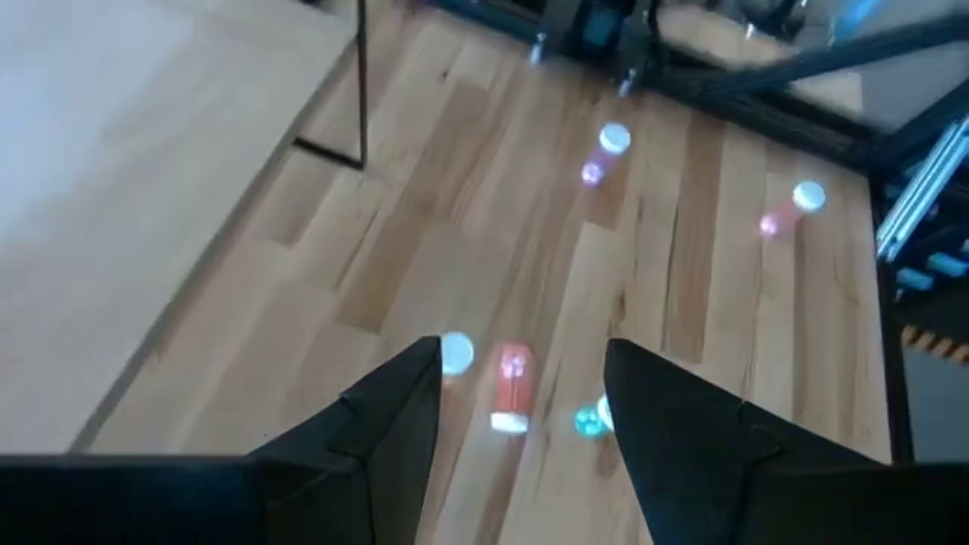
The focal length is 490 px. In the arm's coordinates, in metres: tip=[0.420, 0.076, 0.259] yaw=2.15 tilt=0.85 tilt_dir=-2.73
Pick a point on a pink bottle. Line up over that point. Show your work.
Pink bottle: at (806, 203)
Going straight down, the gripper lands at: (432, 479)
Error right in the image ≈ 0.325 m
Error up in the image ≈ 0.233 m
Image right, in the arm's axes = (cos(yaw), sin(yaw)) = (cos(2.15), sin(2.15)) = (-0.547, 0.837)
Image up, in the arm's axes = (-sin(yaw), cos(yaw)) = (-0.837, -0.547)
Move = error right · image right + error up · image up = 0.325 · (-0.547, 0.837) + 0.233 · (-0.837, -0.547) = (-0.373, 0.145) m
Goal = tip + move = (0.420, 0.076) + (-0.373, 0.145) = (0.047, 0.221) m
Distance to move = √((-0.373)² + 0.145²) = 0.400 m
Lined up to begin with (within 0.02 m)? 0.400 ≥ 0.02, so no
